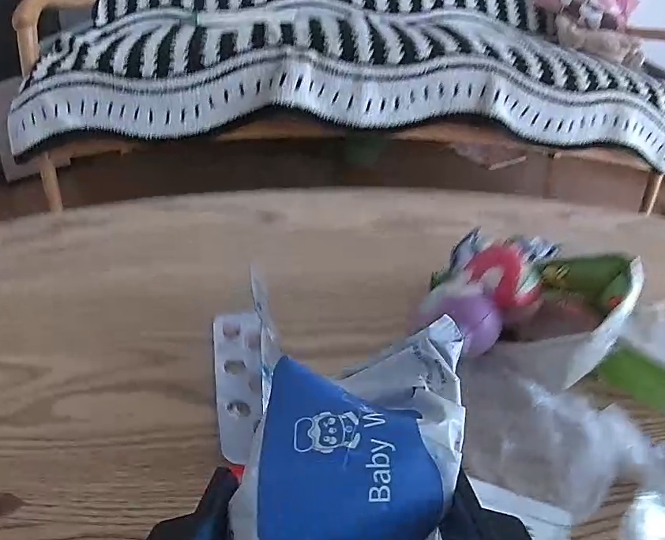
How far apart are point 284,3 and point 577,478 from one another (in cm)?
135.3

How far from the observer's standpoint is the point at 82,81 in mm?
849

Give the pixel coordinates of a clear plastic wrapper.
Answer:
[591,450]

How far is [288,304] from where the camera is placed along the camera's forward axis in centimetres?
28.9

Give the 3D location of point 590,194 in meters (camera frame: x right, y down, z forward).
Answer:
(0.874, -0.289, 1.489)

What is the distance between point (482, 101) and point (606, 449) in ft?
2.980

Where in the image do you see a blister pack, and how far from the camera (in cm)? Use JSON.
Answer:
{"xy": [234, 387], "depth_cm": 23.3}

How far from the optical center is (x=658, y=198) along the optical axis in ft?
5.100

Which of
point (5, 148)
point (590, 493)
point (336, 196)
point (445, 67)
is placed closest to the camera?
point (590, 493)

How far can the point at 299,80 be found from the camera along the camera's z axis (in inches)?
35.26

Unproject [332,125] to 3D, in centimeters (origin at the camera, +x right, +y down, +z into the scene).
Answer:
(0.1, -29.6, 95.7)

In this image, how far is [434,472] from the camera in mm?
93

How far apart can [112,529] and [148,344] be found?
4.38 inches

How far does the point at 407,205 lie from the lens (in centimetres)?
39.0

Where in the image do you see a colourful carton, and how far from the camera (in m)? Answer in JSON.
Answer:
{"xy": [567, 300], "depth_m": 0.210}

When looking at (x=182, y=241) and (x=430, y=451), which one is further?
(x=182, y=241)

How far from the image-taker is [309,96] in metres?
0.914

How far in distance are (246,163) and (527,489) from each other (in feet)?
4.607

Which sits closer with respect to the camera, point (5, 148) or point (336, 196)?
point (336, 196)

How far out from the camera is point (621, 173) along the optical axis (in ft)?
5.597
